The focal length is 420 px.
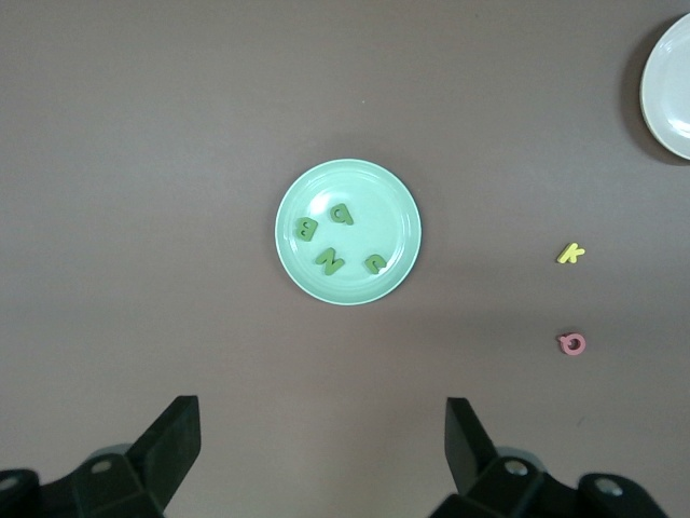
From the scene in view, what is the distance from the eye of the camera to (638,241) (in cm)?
59.1

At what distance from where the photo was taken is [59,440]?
2.121ft

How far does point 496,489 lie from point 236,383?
58.5cm

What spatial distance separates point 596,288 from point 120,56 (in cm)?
74.7

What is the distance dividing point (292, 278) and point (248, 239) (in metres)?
0.090

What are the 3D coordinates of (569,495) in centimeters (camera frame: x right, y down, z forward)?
(5.4, 5.6, 10.0)

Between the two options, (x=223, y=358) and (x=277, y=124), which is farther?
(x=223, y=358)

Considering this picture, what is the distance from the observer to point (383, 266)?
0.592m

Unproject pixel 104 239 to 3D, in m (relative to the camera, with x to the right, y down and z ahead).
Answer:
(-0.355, -0.036, 0.604)

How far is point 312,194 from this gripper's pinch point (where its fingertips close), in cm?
45.1

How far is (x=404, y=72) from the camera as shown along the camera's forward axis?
0.566 m

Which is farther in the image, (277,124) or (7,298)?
(7,298)

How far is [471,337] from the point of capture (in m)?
0.614

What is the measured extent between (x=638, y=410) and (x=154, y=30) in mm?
887

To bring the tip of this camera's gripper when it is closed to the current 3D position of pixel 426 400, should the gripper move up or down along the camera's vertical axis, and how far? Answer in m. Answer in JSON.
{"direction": "down", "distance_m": 0.144}

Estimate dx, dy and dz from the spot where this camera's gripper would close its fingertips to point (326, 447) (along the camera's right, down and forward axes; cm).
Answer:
(-2.4, 22.0, 47.6)

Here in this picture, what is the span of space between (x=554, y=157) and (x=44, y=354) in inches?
31.58

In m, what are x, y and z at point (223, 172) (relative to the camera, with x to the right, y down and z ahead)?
(-0.176, -0.129, 0.588)

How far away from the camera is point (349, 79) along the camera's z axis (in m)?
0.569

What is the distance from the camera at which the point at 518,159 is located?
1.898 ft

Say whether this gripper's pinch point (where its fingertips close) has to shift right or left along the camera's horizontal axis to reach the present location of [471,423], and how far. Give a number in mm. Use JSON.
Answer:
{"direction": "right", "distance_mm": 48}

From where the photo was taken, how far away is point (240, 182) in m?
0.590

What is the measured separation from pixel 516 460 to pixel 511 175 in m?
0.534

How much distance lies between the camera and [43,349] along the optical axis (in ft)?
2.058
